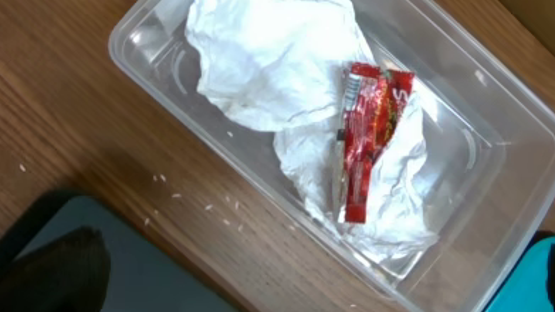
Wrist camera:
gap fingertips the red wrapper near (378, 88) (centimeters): 31.1
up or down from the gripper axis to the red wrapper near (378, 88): down
